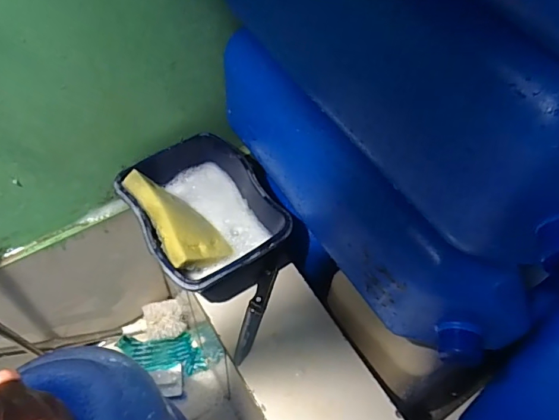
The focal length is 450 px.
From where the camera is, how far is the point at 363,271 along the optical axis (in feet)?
1.45

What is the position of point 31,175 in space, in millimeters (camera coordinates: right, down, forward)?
(-294, -41, 523)

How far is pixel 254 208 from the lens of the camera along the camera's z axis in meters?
0.60

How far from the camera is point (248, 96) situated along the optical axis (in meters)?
0.51

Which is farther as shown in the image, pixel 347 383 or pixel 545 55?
pixel 347 383

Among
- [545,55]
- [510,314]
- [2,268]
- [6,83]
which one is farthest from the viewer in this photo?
[2,268]

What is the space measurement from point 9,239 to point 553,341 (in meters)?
0.63

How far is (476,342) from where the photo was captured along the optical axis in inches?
15.56

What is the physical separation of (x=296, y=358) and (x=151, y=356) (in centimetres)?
41.8

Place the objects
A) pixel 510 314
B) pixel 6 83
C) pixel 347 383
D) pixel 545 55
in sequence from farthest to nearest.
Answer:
pixel 347 383 > pixel 6 83 > pixel 510 314 > pixel 545 55

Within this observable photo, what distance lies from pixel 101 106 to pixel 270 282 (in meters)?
0.30

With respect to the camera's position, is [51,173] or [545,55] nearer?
[545,55]

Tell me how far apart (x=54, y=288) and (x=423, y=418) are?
72.8cm

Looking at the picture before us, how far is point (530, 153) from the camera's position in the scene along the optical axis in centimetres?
24.6

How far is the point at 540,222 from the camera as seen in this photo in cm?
27.2

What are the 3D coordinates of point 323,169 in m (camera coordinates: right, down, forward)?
(0.043, -0.040, 0.438)

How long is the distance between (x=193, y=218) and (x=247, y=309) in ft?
0.45

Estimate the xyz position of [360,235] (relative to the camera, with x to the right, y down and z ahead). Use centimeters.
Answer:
(7.7, 2.5, 42.6)

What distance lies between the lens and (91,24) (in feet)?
1.42

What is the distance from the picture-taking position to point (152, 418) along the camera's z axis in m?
0.47

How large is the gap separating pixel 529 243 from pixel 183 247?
36.3 cm

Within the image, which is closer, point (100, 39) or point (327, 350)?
point (100, 39)

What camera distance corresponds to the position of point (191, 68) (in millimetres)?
539
